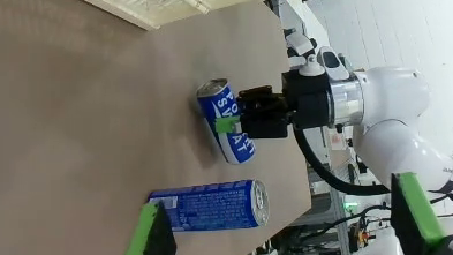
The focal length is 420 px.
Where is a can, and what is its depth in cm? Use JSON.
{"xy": [229, 205], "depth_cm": 41.3}
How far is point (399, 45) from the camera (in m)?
3.825
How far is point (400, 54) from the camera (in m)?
3.824
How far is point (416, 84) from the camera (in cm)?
63.9
